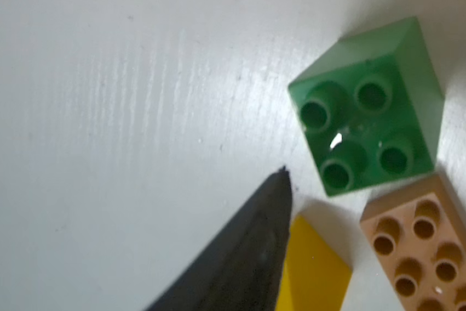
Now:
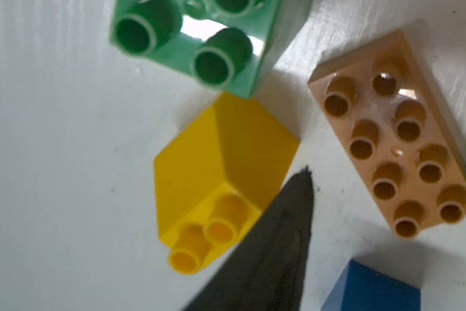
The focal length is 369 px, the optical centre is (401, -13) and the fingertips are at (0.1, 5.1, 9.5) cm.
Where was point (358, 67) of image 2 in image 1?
[402, 210]
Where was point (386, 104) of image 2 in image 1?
[426, 244]
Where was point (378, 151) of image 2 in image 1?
[420, 288]
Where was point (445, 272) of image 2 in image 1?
out of view
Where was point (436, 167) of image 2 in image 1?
out of view
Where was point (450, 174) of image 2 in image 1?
out of view
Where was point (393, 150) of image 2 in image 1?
[433, 287]
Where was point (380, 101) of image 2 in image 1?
[420, 242]
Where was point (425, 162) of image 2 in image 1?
[462, 302]
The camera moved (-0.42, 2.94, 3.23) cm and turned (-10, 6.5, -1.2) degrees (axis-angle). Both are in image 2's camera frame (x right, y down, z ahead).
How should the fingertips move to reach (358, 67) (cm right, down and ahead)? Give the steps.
Match in image 1: (402, 210)
Lens distortion: small, but non-square pixels can throw off triangulation
Estimated depth ≈ 11.7 cm
Right of the camera = (x - centre x) × depth / focal length = (358 - 401) × 11.7 / 369 = -1.4 cm
Down from the camera = (y - centre y) × depth / focal length = (67 - (-13)) × 11.7 / 369 = 2.5 cm
Offset = (right, down, depth) - fingertips = (-1.4, 2.5, 11.7) - (0.1, 5.1, 9.5) = (-1.5, -2.6, 2.2) cm
Between the fingers? no
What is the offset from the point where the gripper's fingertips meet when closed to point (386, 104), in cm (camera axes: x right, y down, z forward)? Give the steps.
Match in image 1: (426, 244)
Lens distortion: small, but non-square pixels can throw off triangulation
Estimated depth ≈ 12.1 cm
Right of the camera ≈ -0.5 cm
Down from the camera ≈ 3.6 cm
Offset = (right, down, depth) - fingertips = (-0.5, 3.6, 12.1) - (0.1, 5.1, 9.5) = (-0.6, -1.5, 2.6) cm
Between the fingers? no
